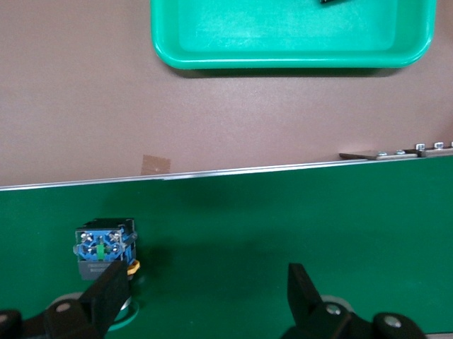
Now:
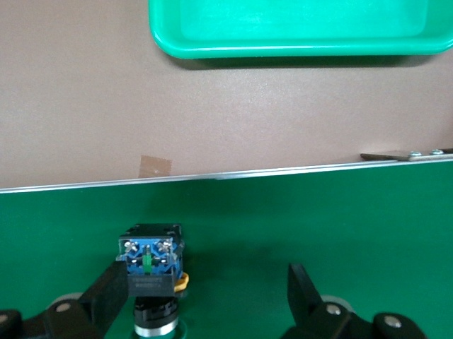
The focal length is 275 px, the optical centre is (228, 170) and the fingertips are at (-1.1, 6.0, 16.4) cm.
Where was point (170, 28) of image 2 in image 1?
[170, 41]
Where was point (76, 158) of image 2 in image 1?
[83, 157]
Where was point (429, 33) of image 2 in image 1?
[396, 48]
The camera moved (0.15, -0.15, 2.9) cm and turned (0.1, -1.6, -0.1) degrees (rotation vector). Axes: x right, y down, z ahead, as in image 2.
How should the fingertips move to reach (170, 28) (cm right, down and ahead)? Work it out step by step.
Match in image 1: (170, 41)
Lens distortion: small
Corrected for the turn = (170, 41) rotated by (-0.1, 1.6, 0.1) degrees = (178, 42)
Parallax in y = 42 - 28 = 14 px
Pixels from centre = 42 - 170 = -128 px
Depth = (focal length * move down - pixels from centre * move ahead) / parallax = (275 * (-0.15) - (-128) * 2.9) / 14 = (-41.25 - (-371.2)) / 14 = 329.95 / 14 = 23.6 cm
Right of the camera = (x - centre x) * depth / focal length = (170 - 228) * 23.6 / 275 = -5.0 cm
Down from the camera = (y - centre y) * depth / focal length = (28 - 170) * 23.6 / 275 = -12.2 cm
Offset = (right, down, depth) - fingertips = (-5.0, -12.2, 23.6) - (-1.1, 6.0, 16.4) = (-3.9, -18.2, 7.2) cm
Between the fingers? no
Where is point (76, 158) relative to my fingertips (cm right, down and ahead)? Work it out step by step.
Match in image 1: (83, 157)
Lens distortion: small
Corrected for the turn = (83, 157) rotated by (-0.1, 1.6, 0.1) degrees = (93, 157)
Parallax in x = 93 - 76 = 17 px
Pixels from centre = 93 - 228 = -135 px
Depth = (focal length * move right - pixels from centre * move ahead) / parallax = (275 * 0.15 - (-135) * 2.9) / 17 = (41.25 - (-391.5)) / 17 = 432.75 / 17 = 25.5 cm
Right of the camera ≈ -14.3 cm
Down from the camera ≈ -1.1 cm
Offset = (right, down, depth) - fingertips = (-14.3, -1.1, 25.5) - (-1.1, 6.0, 16.4) = (-13.2, -7.1, 9.1) cm
Between the fingers? no
